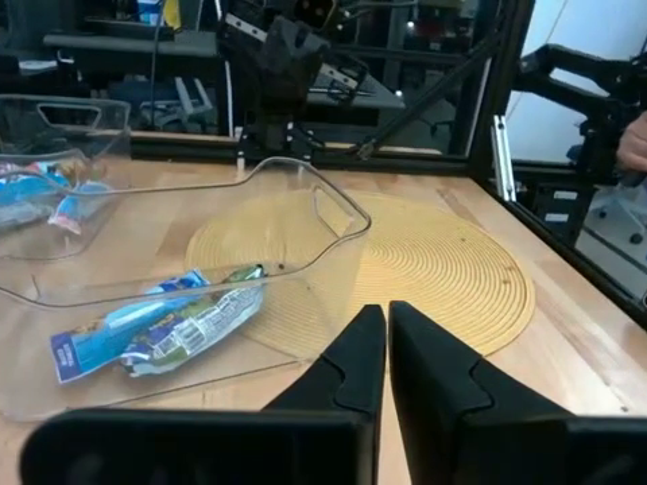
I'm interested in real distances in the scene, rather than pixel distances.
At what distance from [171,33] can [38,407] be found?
3.562 ft

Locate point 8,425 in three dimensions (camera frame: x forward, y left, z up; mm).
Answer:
(261, 188, -109)

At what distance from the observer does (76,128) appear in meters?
0.62

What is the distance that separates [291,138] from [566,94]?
0.46 m

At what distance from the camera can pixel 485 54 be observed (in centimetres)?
68.8

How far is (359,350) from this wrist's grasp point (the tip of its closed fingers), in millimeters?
33

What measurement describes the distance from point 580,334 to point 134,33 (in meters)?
1.13

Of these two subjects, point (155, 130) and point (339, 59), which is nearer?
point (339, 59)

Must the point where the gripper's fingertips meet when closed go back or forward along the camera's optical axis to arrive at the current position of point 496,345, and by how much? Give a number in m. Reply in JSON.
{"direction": "forward", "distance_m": 0.260}

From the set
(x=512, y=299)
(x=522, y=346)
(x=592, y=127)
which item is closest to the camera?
(x=522, y=346)

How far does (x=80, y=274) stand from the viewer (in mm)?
404

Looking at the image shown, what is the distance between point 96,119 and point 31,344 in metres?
0.46

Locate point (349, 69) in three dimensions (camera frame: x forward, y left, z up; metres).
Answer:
(0.550, -0.033, 0.218)

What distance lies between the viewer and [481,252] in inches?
20.60

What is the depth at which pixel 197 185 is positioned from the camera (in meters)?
0.65

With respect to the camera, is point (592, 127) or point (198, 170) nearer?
point (198, 170)

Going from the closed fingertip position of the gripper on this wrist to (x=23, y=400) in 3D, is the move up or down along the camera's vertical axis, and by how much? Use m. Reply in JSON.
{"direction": "down", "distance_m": 0.077}

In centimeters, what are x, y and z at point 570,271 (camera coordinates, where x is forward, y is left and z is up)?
(50.8, -29.3, -3.4)

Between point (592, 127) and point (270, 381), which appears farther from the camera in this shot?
point (592, 127)

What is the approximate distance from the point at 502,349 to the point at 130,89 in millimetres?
1013

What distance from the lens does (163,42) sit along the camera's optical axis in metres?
1.03

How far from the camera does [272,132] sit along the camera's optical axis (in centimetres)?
71.5

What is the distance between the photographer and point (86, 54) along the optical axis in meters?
0.99

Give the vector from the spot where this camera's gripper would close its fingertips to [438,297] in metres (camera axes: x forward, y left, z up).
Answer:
(0.319, -0.102, -0.034)

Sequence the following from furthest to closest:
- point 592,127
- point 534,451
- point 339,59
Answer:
point 592,127 > point 339,59 > point 534,451

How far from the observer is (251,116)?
0.71 metres

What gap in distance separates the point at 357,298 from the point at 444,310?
82 mm
